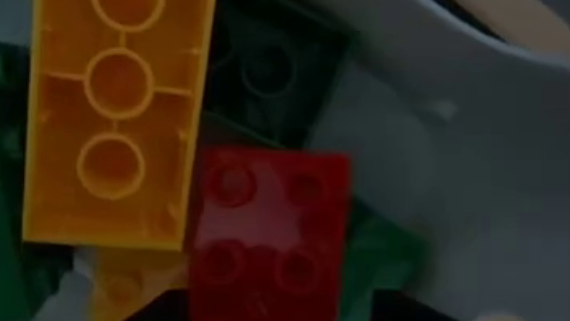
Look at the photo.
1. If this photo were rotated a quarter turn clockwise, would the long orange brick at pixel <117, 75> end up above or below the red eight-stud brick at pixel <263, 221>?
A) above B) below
A
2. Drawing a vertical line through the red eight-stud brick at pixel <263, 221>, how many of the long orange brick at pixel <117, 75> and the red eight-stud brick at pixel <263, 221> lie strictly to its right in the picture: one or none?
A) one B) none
B
